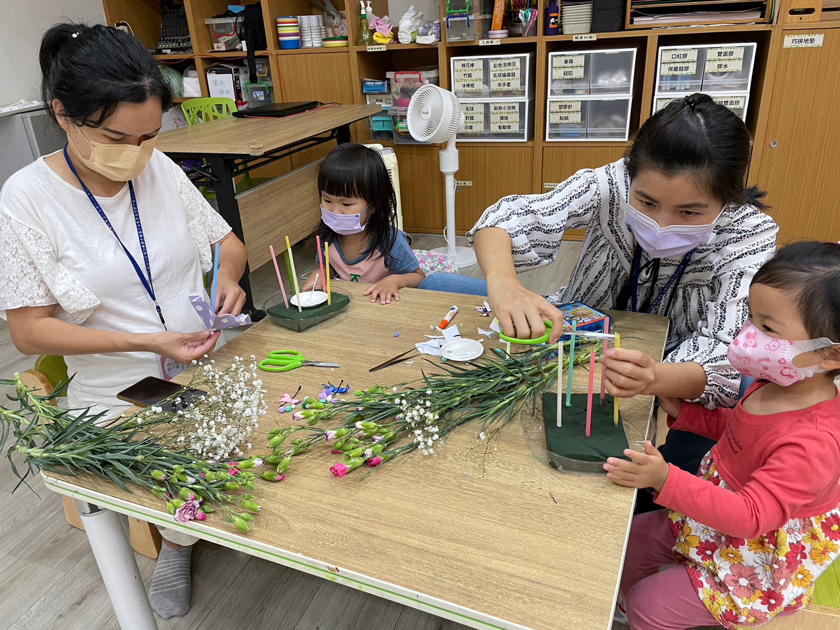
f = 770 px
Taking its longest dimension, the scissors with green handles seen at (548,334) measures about 16.2 cm.
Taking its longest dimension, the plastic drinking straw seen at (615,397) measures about 11.8 cm.
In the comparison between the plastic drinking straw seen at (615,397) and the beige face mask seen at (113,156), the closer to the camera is the plastic drinking straw.
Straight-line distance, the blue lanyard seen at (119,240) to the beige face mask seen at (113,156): 15.4 cm.
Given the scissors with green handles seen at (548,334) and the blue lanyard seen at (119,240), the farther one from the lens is the blue lanyard.
